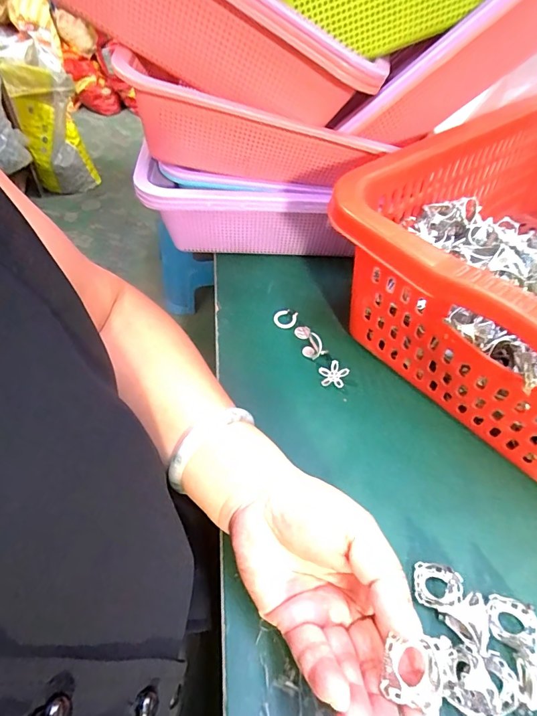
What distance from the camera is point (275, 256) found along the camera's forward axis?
0.474m

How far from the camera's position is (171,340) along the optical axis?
0.983ft

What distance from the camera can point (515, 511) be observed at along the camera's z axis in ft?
0.984

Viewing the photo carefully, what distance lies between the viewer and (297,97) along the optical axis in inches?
13.05

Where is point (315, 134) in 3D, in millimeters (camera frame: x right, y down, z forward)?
(40, -192, 347)

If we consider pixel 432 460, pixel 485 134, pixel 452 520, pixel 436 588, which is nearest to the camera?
pixel 436 588

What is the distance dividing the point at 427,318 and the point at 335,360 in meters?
0.100

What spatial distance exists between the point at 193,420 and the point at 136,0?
0.316 metres

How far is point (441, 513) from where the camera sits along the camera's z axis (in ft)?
0.968

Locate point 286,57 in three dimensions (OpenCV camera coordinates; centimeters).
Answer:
(1.4, -22.6, 30.3)

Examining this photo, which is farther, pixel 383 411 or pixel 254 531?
pixel 383 411

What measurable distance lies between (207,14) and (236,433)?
300mm

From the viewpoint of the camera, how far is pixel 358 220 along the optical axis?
0.266 meters

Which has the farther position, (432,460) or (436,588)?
(432,460)

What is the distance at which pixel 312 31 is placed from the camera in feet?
0.926

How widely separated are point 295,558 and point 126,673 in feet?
0.321

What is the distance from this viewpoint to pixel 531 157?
1.630ft

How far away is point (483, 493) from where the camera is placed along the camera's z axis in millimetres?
306

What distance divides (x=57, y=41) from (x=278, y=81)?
8.523ft

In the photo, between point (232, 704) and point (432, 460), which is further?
point (432, 460)

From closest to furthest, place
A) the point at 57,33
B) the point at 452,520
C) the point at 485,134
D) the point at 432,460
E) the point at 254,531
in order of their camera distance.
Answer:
1. the point at 254,531
2. the point at 452,520
3. the point at 432,460
4. the point at 485,134
5. the point at 57,33

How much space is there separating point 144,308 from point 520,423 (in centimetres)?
28.5

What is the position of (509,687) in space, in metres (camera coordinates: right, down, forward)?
(0.136, 0.185, 0.227)
